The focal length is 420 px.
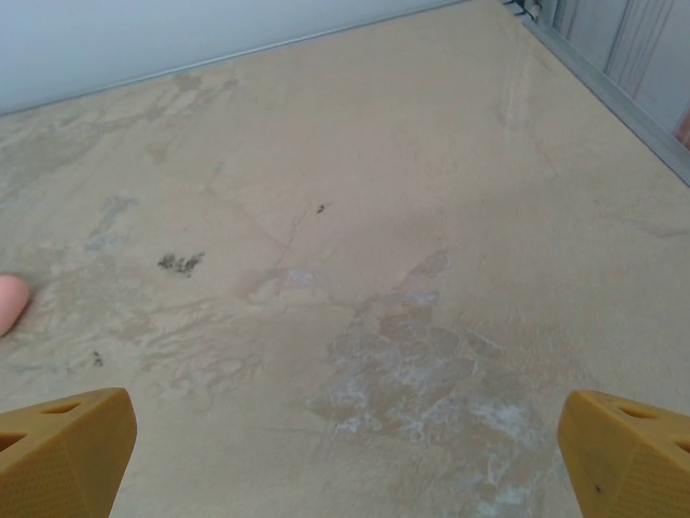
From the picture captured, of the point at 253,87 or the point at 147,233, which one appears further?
the point at 253,87

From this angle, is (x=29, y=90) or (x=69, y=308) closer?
(x=69, y=308)

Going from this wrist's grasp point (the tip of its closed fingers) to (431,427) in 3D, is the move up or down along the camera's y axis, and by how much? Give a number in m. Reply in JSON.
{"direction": "down", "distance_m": 0.043}

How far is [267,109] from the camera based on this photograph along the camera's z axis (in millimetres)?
378

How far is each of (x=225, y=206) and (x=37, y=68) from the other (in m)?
0.405

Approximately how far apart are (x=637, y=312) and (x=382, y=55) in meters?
0.316

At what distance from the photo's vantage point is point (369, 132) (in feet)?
1.099

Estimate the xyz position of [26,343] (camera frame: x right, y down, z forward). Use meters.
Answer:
(-0.200, 0.053, 0.260)

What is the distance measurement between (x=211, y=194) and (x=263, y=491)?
0.691 ft

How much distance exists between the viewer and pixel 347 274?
0.254 m

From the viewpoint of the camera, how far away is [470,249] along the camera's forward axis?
0.825 feet

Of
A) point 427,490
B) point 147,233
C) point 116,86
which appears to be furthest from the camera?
point 116,86

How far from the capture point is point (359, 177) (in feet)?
1.000

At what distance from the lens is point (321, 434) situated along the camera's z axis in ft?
0.656

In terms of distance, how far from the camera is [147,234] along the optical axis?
0.993 feet

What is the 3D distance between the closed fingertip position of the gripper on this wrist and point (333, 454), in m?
0.115

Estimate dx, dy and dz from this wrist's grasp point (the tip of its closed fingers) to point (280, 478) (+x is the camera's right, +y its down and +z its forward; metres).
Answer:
(-0.031, 0.065, 0.097)

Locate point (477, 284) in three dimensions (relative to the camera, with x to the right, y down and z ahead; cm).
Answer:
(7.3, 1.5, 23.6)

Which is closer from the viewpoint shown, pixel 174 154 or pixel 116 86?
pixel 174 154

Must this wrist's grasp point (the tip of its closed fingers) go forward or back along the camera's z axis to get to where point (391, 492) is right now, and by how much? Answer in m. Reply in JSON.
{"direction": "forward", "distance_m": 0.087}

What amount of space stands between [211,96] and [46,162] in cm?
16.1

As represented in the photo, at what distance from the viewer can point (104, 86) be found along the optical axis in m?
0.460

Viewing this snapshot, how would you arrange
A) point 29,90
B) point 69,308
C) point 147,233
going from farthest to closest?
1. point 29,90
2. point 147,233
3. point 69,308

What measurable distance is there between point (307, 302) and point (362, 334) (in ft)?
0.128

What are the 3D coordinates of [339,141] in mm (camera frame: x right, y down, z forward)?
(-6, -92, 333)

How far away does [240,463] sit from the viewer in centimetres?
19.8

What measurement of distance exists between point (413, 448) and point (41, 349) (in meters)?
0.229
